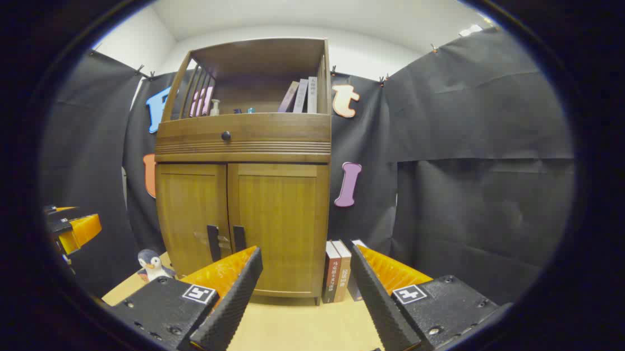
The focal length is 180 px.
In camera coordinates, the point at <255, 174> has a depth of 46.0 centimetres.
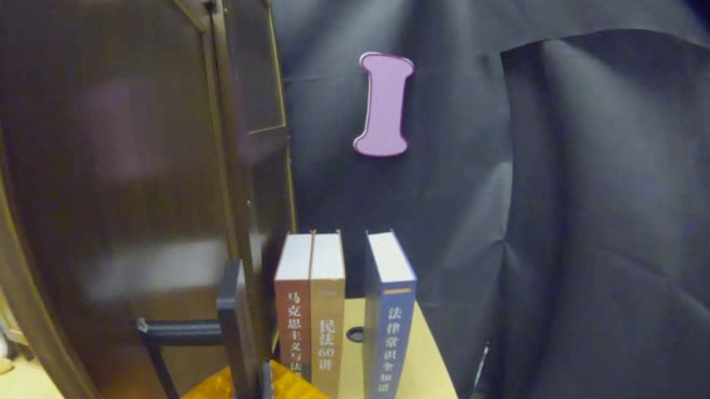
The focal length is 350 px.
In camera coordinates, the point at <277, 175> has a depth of 49.1 centimetres.
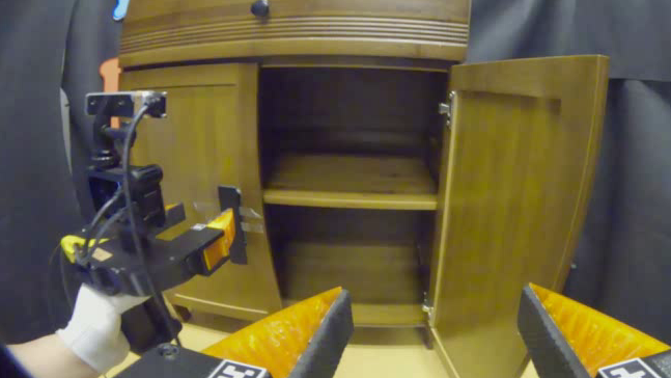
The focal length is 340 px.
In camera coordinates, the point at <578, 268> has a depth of 89.2 centimetres.
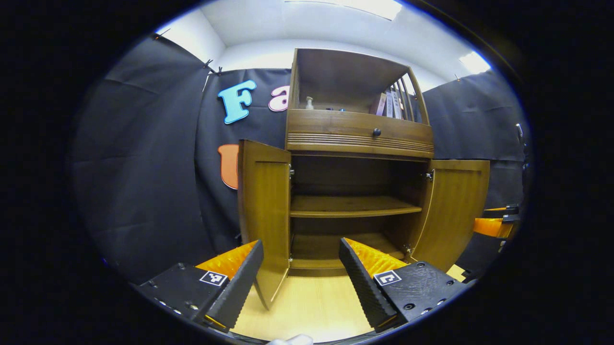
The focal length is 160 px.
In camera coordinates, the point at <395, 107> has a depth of 59.5 centimetres.
